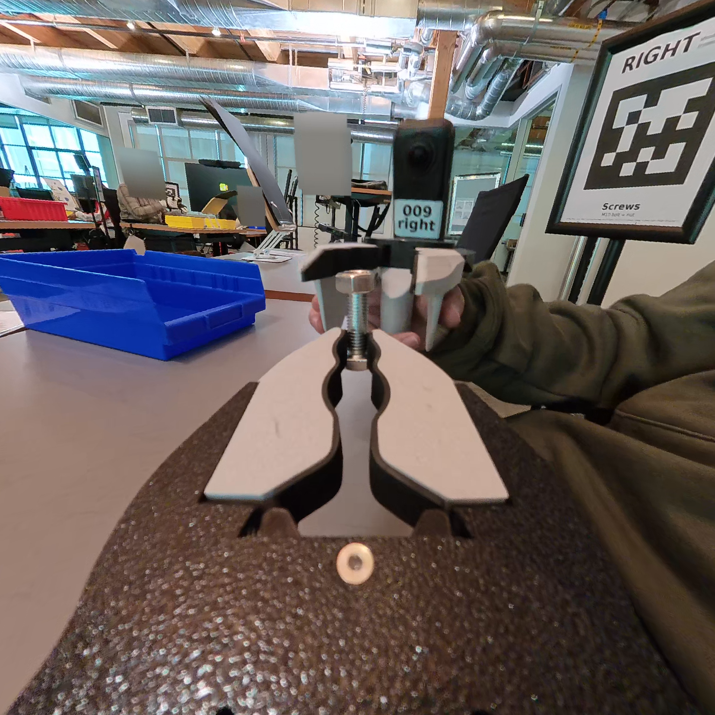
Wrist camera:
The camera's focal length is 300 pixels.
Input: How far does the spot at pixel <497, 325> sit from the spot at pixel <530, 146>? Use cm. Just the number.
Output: 578.9
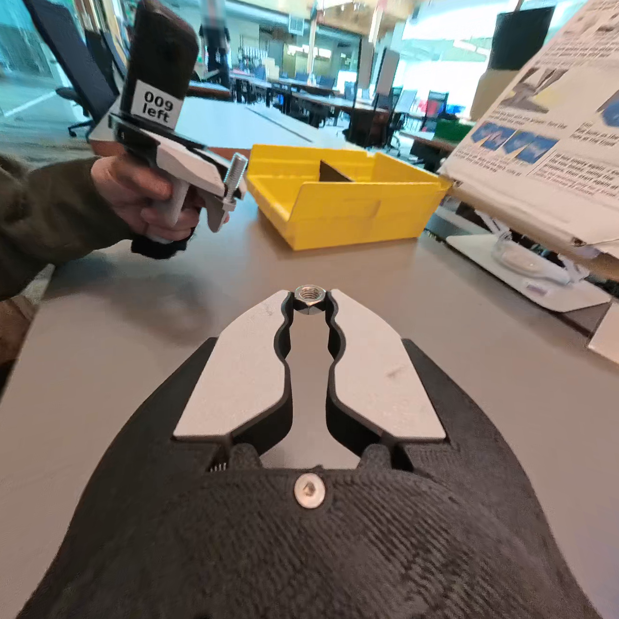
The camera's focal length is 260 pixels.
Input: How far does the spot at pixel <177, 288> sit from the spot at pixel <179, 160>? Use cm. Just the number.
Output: 15.5
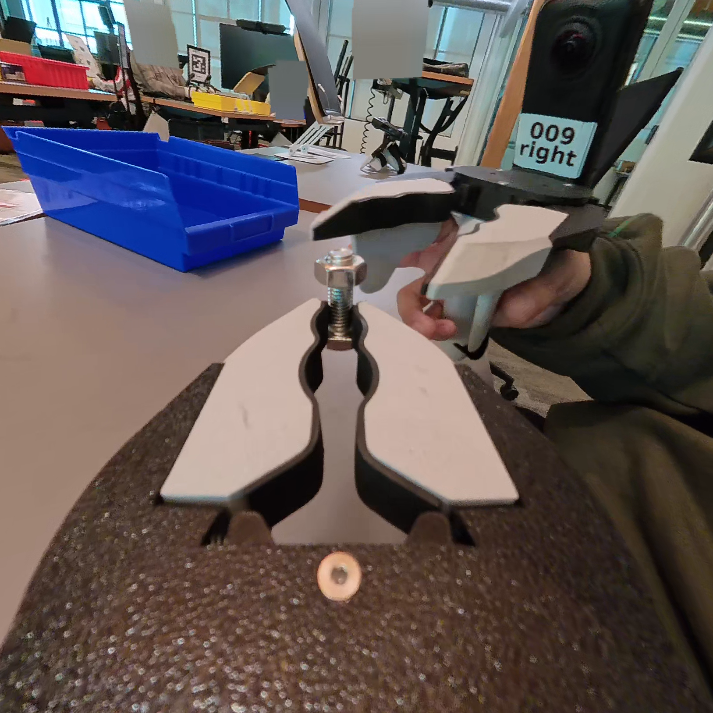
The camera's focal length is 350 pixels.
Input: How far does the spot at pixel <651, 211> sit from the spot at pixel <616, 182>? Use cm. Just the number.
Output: 149.4
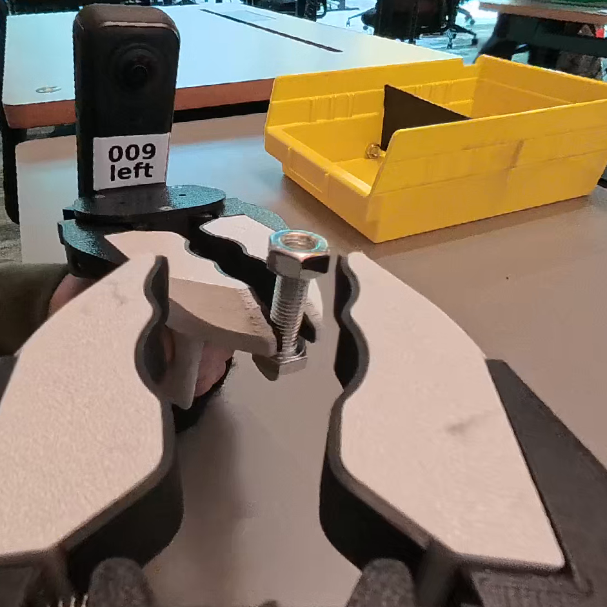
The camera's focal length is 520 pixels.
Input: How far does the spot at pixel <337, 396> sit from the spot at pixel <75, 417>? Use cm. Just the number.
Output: 24.2
